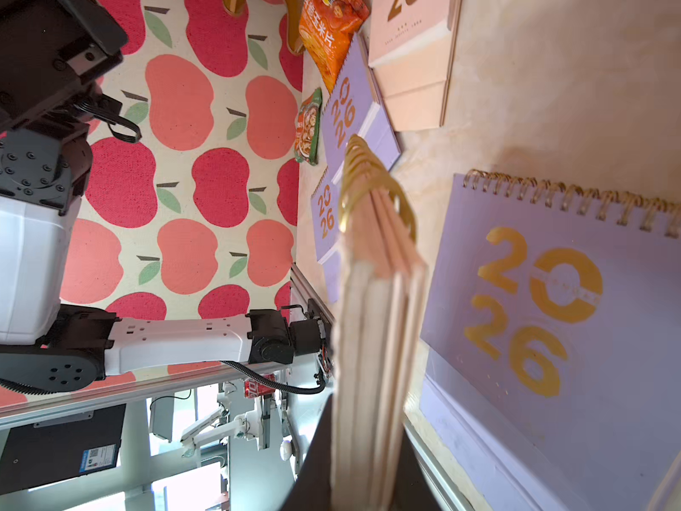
In this photo, of the lilac calendar near (565, 309) and the surface at (245, 185), the more distant one is the surface at (245, 185).
In camera coordinates, the surface at (560, 210) has a depth of 0.143 m.
A straight line from the surface at (469, 434) to the surface at (535, 337) would be 0.104 m long.
The range from the camera to the surface at (535, 337) is 0.157 m.
From the lens, the surface at (469, 434) is about 0.217 m away.
Checking the surface at (465, 77) against the surface at (289, 417), the farther from the camera turns out to be the surface at (289, 417).
The surface at (524, 374) sits 0.165 m from the camera.
